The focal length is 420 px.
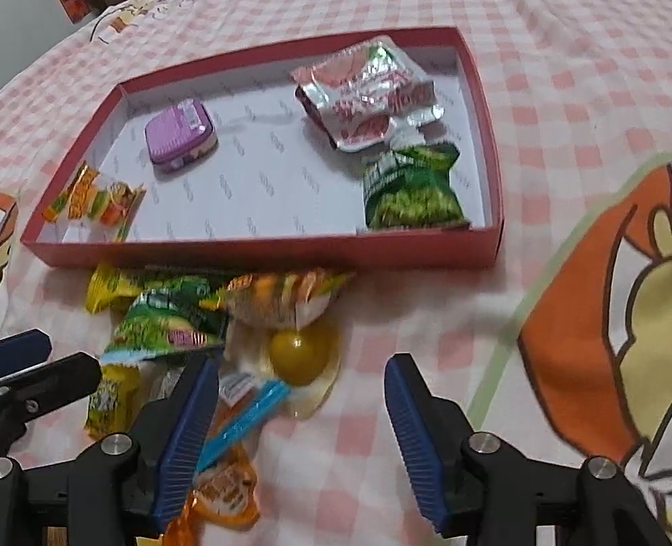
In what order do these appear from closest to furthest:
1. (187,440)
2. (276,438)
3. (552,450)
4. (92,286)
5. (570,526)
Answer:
(570,526)
(187,440)
(552,450)
(276,438)
(92,286)

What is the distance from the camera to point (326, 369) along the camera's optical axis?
173 millimetres

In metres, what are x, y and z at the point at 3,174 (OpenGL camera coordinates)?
(-0.364, 0.106, -0.339)

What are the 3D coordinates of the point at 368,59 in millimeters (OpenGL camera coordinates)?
(21, 128, -227)

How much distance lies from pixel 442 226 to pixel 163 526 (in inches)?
5.42

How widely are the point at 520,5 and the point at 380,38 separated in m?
0.196

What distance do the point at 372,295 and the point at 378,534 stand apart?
0.337ft

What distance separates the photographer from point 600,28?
0.914 feet

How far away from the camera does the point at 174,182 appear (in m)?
0.251

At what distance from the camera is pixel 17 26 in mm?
1223

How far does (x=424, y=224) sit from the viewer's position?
0.540 ft

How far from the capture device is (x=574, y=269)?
0.163m

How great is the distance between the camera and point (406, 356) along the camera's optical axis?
0.117 m

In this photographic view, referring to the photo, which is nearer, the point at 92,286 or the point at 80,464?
the point at 80,464

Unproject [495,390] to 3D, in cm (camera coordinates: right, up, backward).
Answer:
(6.4, -4.7, -15.3)

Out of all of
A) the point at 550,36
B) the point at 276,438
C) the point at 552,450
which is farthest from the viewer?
the point at 550,36

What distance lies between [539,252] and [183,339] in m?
0.163

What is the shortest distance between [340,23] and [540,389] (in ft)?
1.238

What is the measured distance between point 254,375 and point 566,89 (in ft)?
0.824

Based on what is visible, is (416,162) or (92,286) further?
(92,286)

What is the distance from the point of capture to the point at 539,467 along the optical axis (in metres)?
0.075

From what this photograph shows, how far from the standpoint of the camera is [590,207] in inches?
6.86

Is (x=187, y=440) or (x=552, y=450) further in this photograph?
(x=552, y=450)
